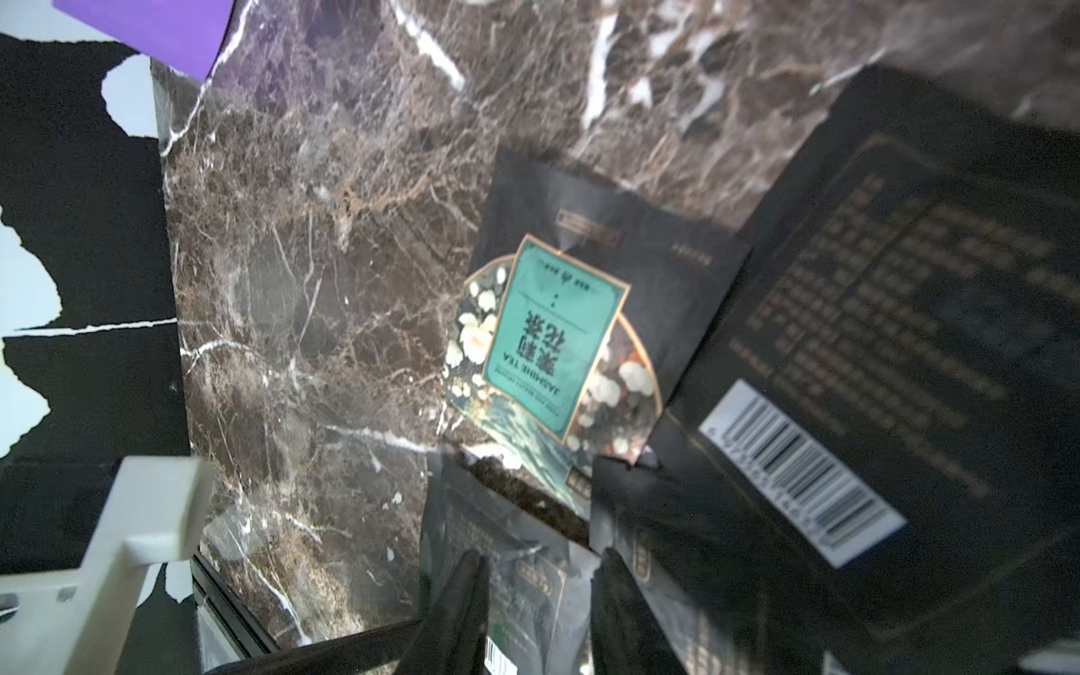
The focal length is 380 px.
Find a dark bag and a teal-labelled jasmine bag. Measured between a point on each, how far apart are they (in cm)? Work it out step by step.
Dark bag: pixel (514, 584), depth ≈ 13.5 cm
Teal-labelled jasmine bag: pixel (554, 338), depth ≈ 11.4 cm
Gap across the image ≈ 8.2 cm
Depth gap = 13.5 - 11.4 = 2.1 cm
Straight-line distance = sqrt(gap across the image^2 + depth gap^2) = sqrt(8.2^2 + 2.1^2) = 8.5 cm
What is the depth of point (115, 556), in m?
0.106
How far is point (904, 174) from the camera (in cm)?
7.2
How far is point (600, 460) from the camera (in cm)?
11.2
